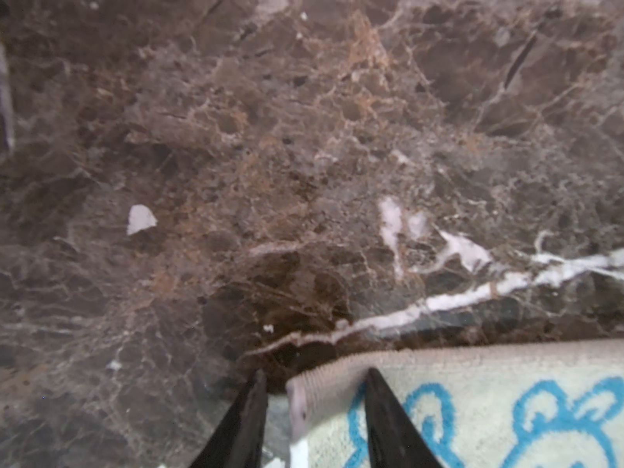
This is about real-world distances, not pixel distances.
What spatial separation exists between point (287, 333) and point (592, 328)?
0.377 ft

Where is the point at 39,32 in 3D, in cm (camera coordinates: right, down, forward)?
(-8.2, -5.7, 7.9)

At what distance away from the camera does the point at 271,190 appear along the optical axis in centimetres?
8.8

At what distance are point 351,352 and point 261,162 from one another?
0.07 m

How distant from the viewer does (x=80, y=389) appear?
9.7 cm

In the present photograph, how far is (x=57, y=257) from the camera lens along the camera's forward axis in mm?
89

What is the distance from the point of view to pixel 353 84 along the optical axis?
84 millimetres

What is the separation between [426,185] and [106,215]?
108 millimetres

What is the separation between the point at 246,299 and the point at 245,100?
6.2cm

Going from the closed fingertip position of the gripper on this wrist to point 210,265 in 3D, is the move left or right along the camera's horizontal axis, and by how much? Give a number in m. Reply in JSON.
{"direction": "left", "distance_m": 0.035}

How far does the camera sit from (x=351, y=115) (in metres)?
0.09

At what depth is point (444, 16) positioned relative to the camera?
81 millimetres

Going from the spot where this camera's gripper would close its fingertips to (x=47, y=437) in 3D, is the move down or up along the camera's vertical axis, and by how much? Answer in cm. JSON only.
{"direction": "down", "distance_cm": 2.1}

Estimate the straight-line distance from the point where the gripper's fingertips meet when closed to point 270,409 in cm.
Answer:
2.0

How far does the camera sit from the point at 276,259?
0.09 metres

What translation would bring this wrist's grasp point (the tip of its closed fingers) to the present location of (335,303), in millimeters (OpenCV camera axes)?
(9, -27, 0)

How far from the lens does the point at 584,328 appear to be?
0.10 meters

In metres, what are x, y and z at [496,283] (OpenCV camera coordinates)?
(0.067, 0.017, 0.095)

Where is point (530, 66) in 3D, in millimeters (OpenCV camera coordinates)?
(70, -50, 84)

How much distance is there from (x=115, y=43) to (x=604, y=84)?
0.16 metres

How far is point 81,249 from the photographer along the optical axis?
8.9cm

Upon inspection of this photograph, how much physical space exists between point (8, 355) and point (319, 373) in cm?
11.1
